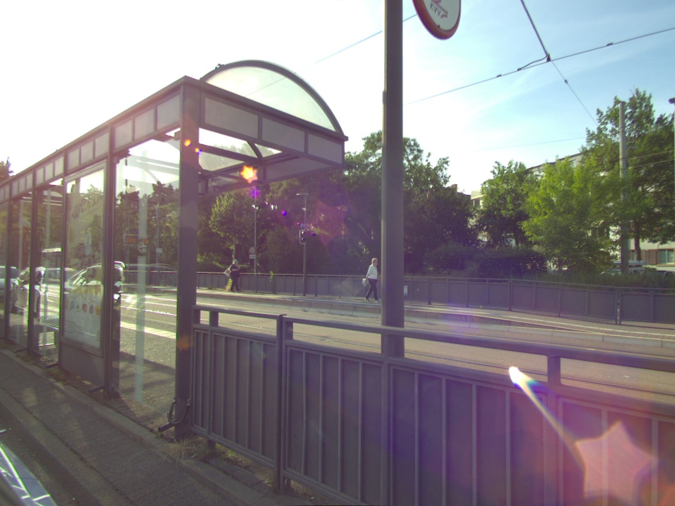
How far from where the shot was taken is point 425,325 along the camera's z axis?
11551 millimetres

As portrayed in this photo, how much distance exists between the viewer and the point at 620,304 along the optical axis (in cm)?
1118

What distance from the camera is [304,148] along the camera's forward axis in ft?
12.9

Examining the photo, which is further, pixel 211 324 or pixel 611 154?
pixel 611 154

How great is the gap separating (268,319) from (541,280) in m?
16.1

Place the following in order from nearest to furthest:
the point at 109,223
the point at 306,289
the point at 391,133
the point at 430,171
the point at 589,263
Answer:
1. the point at 391,133
2. the point at 109,223
3. the point at 306,289
4. the point at 589,263
5. the point at 430,171

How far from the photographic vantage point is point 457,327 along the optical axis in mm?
11042

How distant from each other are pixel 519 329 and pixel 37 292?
9.58m

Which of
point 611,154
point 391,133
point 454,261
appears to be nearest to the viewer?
point 391,133

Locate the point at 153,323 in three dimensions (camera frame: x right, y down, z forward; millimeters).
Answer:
(-3914, 1462, 8993)

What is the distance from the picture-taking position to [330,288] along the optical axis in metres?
18.1

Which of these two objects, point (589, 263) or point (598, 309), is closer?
point (598, 309)

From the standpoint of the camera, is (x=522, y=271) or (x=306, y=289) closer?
(x=306, y=289)

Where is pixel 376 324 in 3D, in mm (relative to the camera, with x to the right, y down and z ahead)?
(1133, 1991, 12143)

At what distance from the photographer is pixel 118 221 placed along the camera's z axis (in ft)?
13.2

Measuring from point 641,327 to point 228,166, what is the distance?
34192mm

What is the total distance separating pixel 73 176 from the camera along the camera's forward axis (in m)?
4.56

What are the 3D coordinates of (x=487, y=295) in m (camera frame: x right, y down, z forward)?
(4.85, 1.35, 13.53)

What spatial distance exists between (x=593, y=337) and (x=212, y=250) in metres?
33.2

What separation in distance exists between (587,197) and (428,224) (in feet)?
38.9

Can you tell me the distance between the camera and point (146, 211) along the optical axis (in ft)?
11.5

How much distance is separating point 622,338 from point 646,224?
3108cm

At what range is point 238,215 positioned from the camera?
71.5ft
